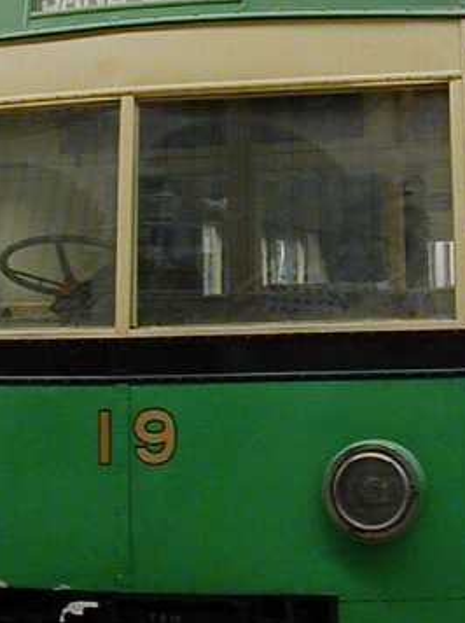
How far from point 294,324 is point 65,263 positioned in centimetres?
76

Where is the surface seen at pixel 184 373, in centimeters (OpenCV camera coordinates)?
(-14, 18, 420)

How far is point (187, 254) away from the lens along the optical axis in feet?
14.0

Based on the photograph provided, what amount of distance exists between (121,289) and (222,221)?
37 centimetres

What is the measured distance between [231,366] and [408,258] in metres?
0.61

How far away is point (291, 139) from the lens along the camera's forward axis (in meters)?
4.25

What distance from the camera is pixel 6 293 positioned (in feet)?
14.7

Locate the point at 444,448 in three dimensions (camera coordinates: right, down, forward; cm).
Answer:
(60, 39, 404)

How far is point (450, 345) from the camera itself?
4.06 meters

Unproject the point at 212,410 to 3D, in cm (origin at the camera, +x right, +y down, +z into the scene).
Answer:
(-6, 29, 418)

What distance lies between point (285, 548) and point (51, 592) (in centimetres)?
79

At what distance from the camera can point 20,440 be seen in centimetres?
433

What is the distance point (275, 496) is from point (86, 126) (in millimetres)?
1275

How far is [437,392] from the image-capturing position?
159 inches

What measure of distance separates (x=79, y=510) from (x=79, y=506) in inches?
0.4

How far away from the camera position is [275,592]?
4108 millimetres

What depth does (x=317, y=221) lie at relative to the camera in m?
4.24

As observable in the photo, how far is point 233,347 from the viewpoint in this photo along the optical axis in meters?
4.18
